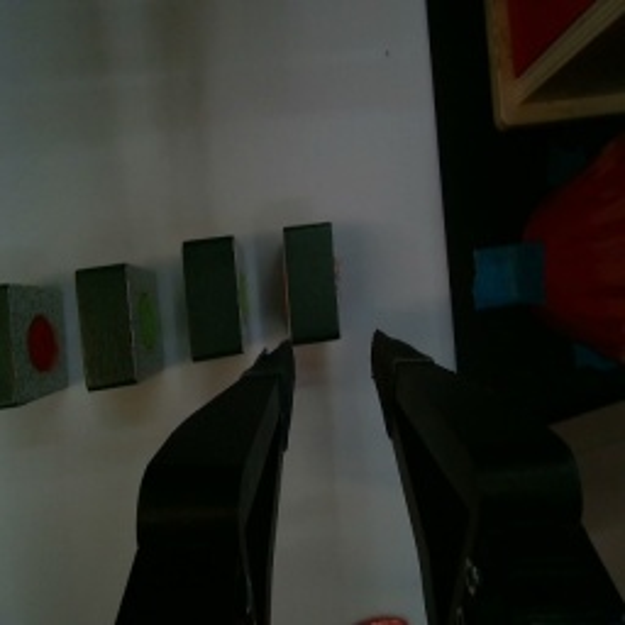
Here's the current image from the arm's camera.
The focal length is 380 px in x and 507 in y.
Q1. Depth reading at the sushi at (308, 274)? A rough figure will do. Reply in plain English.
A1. That's 151 mm.

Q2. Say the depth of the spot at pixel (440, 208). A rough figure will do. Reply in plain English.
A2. 193 mm or so.

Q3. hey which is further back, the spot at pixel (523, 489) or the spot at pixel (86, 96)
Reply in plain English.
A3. The spot at pixel (86, 96) lies farther out.

